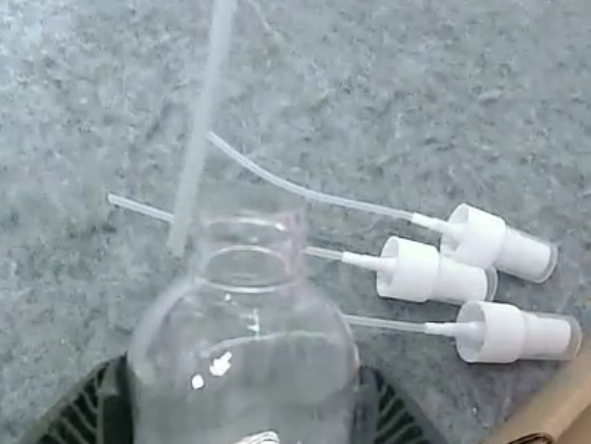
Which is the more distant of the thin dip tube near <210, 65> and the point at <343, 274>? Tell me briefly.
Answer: The thin dip tube near <210, 65> is deeper.
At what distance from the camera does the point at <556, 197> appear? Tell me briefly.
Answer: Around 28.8cm.
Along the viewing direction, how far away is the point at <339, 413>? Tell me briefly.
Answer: Approximately 13.4cm.
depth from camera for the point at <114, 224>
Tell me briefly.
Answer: Depth: 24.0cm.
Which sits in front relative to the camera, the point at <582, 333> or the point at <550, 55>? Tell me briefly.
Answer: The point at <582, 333>.
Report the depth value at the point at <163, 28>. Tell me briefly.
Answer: About 29.1cm.
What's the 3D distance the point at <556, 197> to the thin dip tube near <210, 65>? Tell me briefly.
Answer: ~15.6cm
